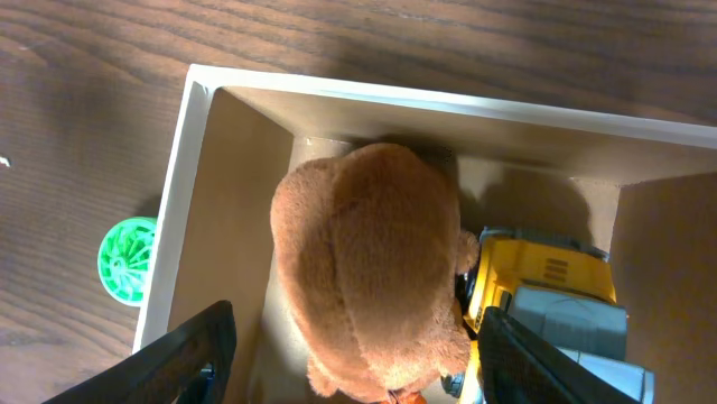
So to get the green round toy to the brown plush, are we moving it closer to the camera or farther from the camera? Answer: closer
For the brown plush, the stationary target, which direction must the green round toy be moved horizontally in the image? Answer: right
